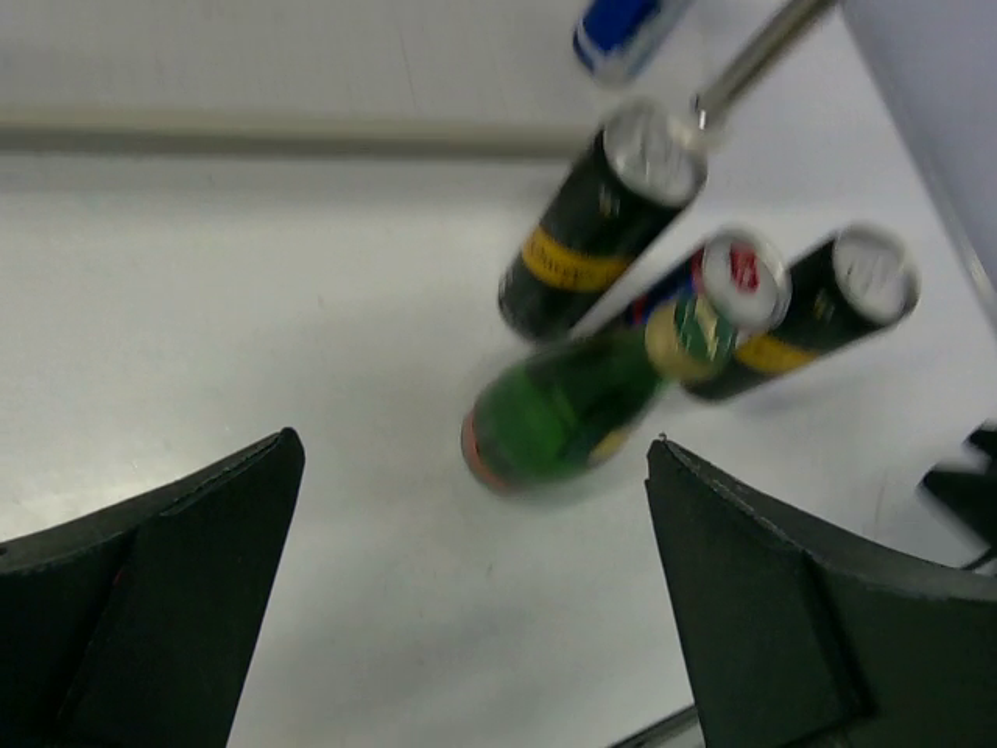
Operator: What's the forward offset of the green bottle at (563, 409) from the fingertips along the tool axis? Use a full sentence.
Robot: The along-axis distance from the fingertips to the green bottle at (563, 409) works out to 7.3 cm.
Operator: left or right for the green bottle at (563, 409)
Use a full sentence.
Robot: To bring the tool in line with the green bottle at (563, 409), nudge it right.
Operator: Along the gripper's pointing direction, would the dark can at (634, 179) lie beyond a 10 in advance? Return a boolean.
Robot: False
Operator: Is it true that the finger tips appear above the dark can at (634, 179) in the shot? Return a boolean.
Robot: False.
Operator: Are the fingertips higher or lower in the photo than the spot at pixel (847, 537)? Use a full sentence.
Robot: In the photo, the fingertips appear higher than the spot at pixel (847, 537).
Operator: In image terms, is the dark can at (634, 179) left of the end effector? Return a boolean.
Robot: False
